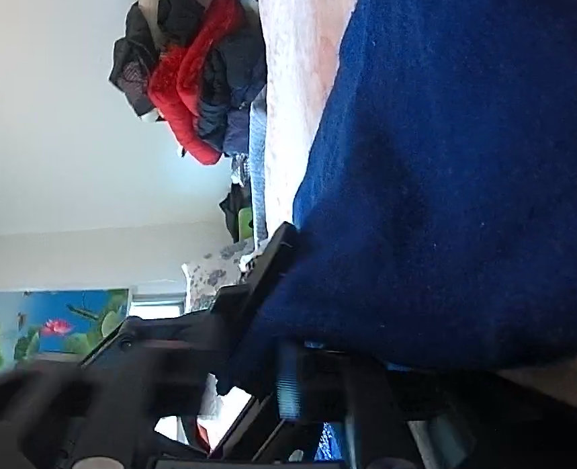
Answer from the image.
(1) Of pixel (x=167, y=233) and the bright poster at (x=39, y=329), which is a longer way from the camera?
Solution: Pixel (x=167, y=233)
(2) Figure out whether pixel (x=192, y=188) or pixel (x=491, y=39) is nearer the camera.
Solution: Pixel (x=491, y=39)
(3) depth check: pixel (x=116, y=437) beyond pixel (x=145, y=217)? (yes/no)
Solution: No
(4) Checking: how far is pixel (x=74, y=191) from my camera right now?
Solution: 9.5 ft
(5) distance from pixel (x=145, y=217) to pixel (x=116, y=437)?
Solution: 10.6 ft
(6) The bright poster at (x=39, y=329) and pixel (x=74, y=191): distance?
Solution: 2.9 ft
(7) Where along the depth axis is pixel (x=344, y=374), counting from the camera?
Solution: 0.3 ft
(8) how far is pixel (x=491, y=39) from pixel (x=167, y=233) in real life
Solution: 10.6 ft
